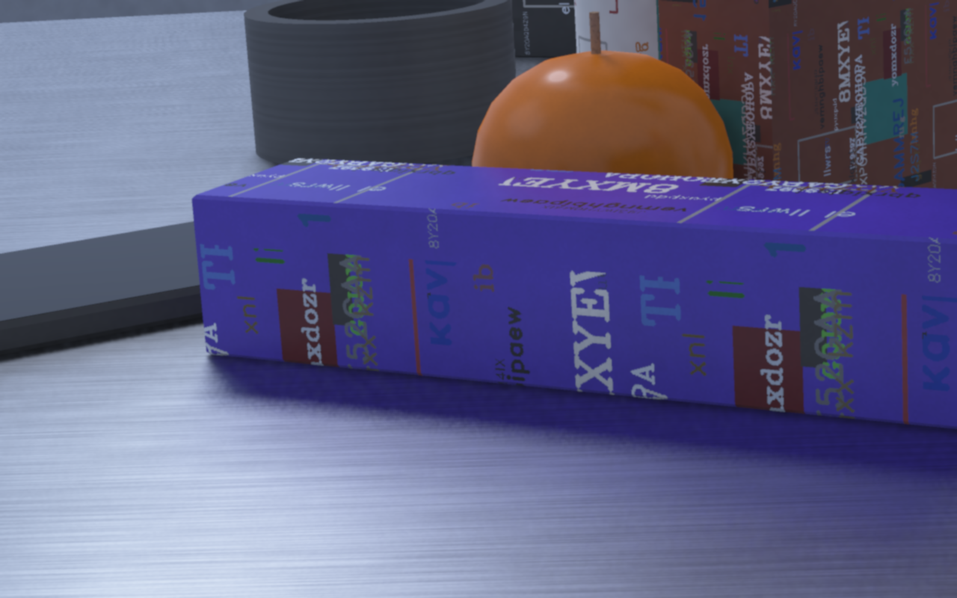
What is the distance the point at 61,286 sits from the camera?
0.567m

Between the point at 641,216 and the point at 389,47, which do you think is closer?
the point at 641,216

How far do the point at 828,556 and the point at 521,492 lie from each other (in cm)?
6.6

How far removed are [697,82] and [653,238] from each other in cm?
11.9

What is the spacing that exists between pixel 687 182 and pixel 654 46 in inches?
5.63

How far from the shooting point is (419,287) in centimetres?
49.2

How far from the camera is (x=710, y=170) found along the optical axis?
53.5cm

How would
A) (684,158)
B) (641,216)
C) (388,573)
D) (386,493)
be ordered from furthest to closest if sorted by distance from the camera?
(684,158)
(641,216)
(386,493)
(388,573)

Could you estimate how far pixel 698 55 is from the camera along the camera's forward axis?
1.863ft

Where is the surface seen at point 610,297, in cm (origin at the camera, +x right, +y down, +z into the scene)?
(2.8, 0.0, 46.9)

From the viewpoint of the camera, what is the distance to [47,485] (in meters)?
0.441

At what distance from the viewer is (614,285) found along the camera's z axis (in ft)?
1.536

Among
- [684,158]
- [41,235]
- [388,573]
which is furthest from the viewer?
[41,235]

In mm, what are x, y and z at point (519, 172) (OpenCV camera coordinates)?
(9, -30, 519)

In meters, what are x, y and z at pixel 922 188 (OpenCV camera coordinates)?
(0.095, -0.024, 0.475)

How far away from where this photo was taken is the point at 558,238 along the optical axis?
18.58 inches

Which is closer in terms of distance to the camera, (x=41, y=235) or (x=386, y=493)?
(x=386, y=493)

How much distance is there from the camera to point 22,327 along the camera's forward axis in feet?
1.763

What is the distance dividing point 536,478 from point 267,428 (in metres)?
0.069

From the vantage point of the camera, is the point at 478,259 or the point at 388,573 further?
the point at 478,259

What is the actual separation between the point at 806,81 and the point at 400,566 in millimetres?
222

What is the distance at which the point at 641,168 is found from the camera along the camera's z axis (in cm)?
52.4

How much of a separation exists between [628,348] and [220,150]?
0.342m
